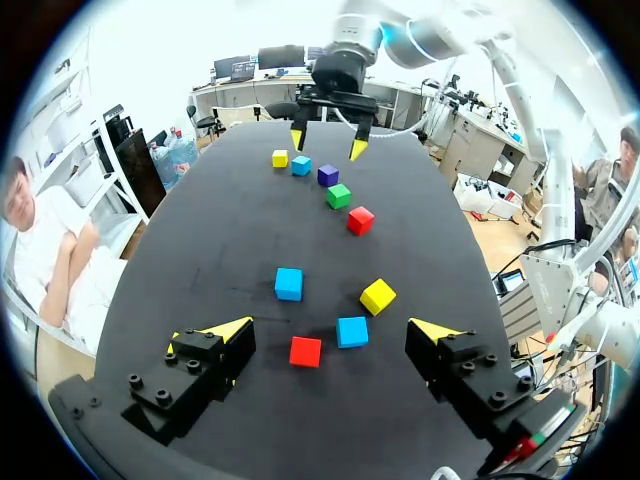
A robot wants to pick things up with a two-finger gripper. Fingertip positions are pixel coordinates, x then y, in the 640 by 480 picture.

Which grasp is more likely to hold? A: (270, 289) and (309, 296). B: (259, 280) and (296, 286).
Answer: A

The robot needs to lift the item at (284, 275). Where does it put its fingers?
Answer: [[271, 286], [310, 289]]

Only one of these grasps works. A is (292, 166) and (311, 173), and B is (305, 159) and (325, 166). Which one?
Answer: A

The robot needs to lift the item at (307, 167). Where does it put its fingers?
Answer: [[288, 169], [314, 170]]

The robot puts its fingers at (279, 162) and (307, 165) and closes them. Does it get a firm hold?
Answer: No

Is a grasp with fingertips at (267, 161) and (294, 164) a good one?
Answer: Yes

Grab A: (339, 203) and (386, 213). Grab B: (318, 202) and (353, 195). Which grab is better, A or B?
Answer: B

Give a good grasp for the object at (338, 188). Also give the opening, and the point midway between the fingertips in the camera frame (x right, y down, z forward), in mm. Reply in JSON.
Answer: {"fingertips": [[314, 196], [361, 204]], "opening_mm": 87, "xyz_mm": [15, -81, 380]}

